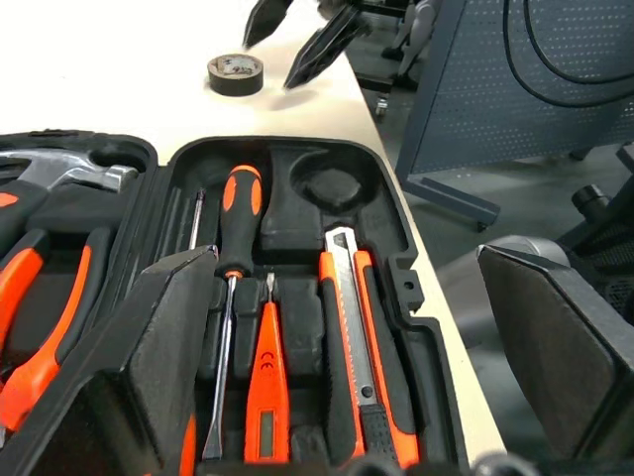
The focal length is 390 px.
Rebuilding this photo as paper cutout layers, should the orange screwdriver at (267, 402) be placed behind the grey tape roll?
No.
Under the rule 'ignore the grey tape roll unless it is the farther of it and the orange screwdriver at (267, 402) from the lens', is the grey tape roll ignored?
No.
